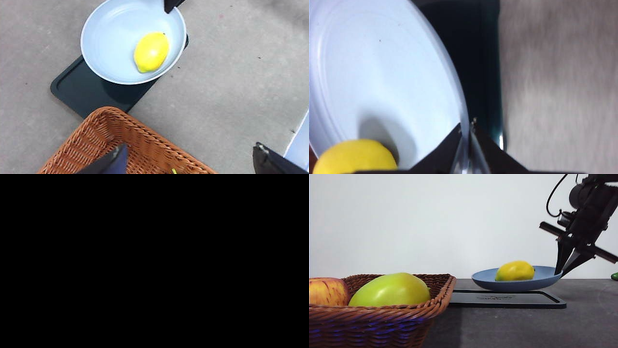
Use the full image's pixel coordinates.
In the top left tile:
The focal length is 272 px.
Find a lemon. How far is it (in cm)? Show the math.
Pixel: (151, 52)
Edge pixels: (148, 33), (154, 70)
Span in pixels = sqrt((154 - 148)^2 + (70 - 33)^2) = 37 px
Actual span: about 7.5 cm
Distance from the camera = focal length * actual span / span in pixels = 272 * 7.5 / 37 = 55.1 cm
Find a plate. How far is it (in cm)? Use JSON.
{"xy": [111, 25], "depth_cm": 60.6}
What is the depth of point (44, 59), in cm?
59.2
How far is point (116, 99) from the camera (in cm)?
53.2
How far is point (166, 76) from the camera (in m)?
0.56
